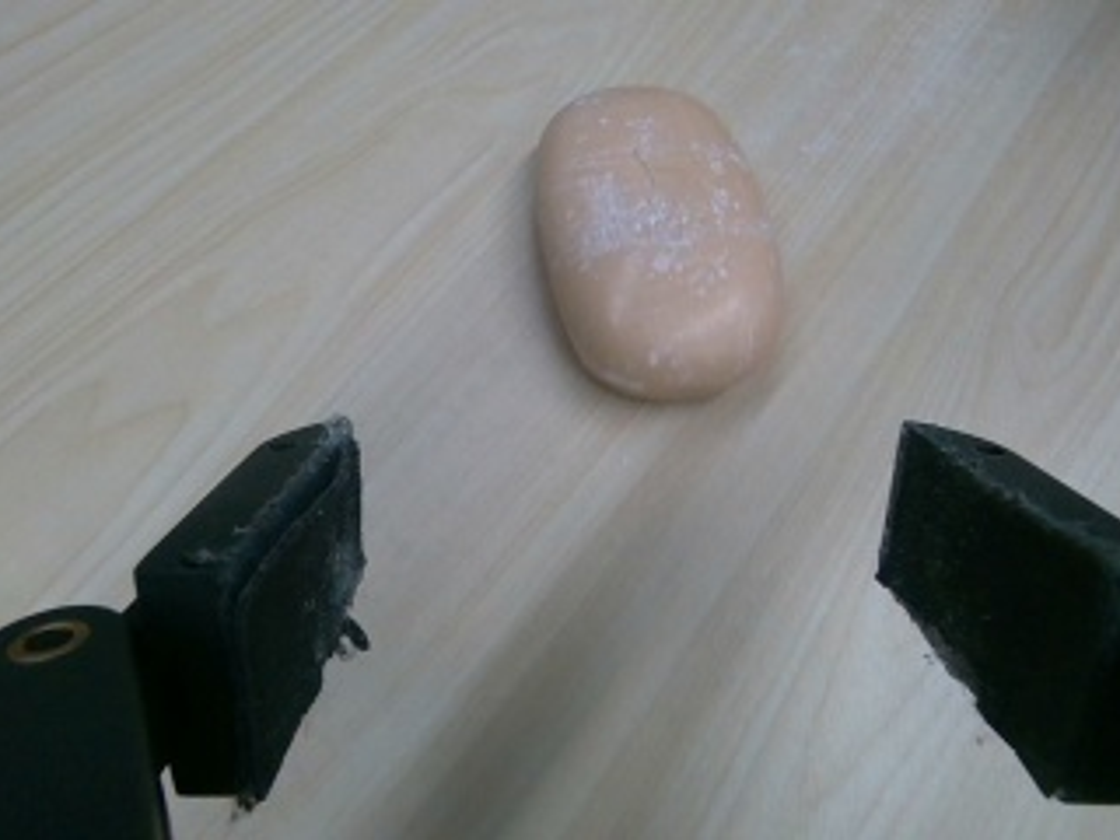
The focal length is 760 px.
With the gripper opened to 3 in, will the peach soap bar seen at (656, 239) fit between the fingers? yes
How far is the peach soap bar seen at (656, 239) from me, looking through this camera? approximately 7.1 in
